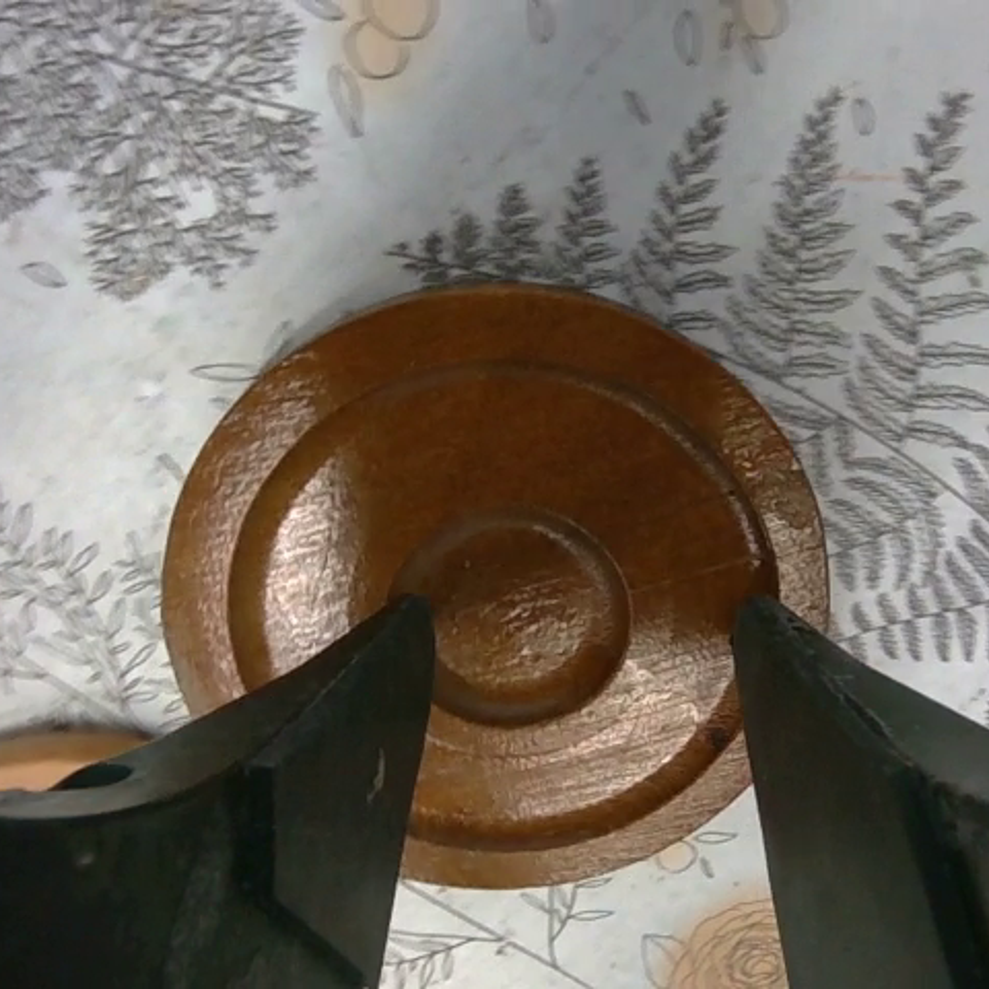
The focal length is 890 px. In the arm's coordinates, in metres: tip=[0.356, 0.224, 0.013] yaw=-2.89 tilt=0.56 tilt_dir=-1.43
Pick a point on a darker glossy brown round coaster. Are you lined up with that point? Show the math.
Darker glossy brown round coaster: pixel (503, 458)
Where the gripper would land: (582, 614)
Gap right in the image ≈ -0.013 m
Gap up in the image ≈ 0.027 m
Image right, in the arm's axes = (cos(yaw), sin(yaw)) = (cos(-2.89), sin(-2.89)) = (-0.969, -0.249)
Image up, in the arm's axes = (-sin(yaw), cos(yaw)) = (0.249, -0.969)
Move = gap right × image right + gap up × image up = -0.013 × (-0.969, -0.249) + 0.027 × (0.249, -0.969) = (0.019, -0.023) m
New position = tip + move = (0.356, 0.224) + (0.019, -0.023) = (0.375, 0.201) m
Distance to move = √(0.019² + (-0.023)²) = 0.030 m
Lined up (within 0.02 m)? 0.030 ≥ 0.02, so no
